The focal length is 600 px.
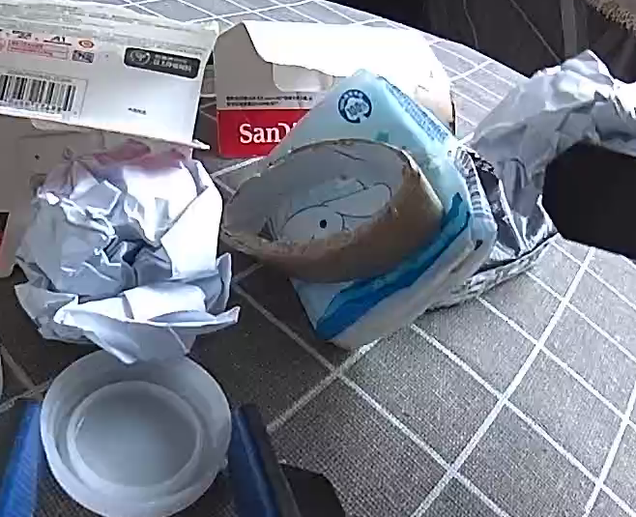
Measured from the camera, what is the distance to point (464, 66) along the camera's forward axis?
15.07 inches

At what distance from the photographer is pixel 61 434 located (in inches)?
4.37

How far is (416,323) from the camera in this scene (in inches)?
7.08

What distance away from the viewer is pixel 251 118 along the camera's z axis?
0.22 metres

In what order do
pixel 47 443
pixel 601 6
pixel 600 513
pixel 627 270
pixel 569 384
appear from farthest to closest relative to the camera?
pixel 601 6 → pixel 627 270 → pixel 569 384 → pixel 600 513 → pixel 47 443

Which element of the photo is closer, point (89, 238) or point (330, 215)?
point (89, 238)

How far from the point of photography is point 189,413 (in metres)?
0.12

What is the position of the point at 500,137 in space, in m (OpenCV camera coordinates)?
(0.039, -0.024, 0.117)

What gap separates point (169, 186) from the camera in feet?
0.43

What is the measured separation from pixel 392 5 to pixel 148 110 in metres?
1.64

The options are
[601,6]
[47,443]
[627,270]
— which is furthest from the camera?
[601,6]

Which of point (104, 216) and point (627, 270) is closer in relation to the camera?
point (104, 216)

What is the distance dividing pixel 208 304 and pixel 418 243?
2.15 inches

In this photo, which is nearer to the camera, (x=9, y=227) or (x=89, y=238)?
(x=89, y=238)

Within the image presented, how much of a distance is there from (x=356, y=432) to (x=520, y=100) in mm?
86

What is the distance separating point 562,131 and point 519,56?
152.9 centimetres

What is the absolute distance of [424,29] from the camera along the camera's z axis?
1.73m

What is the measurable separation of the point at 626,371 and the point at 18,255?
0.20 m

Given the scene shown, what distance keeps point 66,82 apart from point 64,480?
12.1 centimetres

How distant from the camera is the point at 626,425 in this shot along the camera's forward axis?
0.571 ft

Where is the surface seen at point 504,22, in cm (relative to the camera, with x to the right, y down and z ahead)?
(54.1, -61.7, 147.7)

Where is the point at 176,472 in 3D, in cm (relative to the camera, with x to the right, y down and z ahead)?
(-2.8, 4.4, 11.5)

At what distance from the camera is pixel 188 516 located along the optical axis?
0.375 ft
